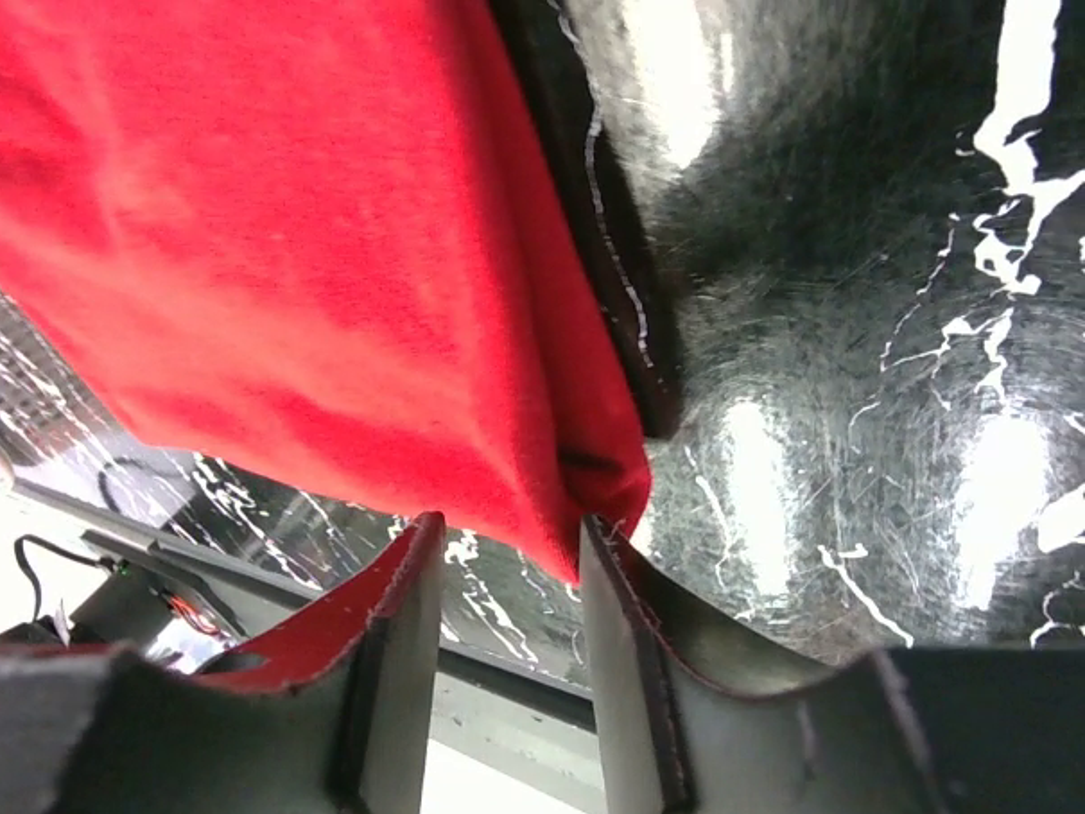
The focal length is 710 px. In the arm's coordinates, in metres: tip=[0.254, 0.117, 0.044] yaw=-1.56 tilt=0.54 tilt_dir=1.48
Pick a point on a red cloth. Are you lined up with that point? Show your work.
Red cloth: at (273, 217)
Spot straight below the gripper: (539, 487)
Offset right in the picture ≈ -0.072 m
Offset up in the picture ≈ 0.043 m
Picture right, in the arm's axes = (cos(yaw), sin(yaw)) = (cos(-1.56), sin(-1.56)) = (0.011, -1.000)
Picture up, in the arm's axes = (-sin(yaw), cos(yaw)) = (1.000, 0.011)
Move = offset right * picture right + offset up * picture up = -0.072 * (0.011, -1.000) + 0.043 * (1.000, 0.011) = (0.042, 0.072) m
Goal = tip + move = (0.254, 0.117) + (0.042, 0.072) = (0.296, 0.189) m
Length of the move = sqrt(0.042^2 + 0.072^2) = 0.083 m
Lined up (within 0.02 m)? 0.083 >= 0.02, so no
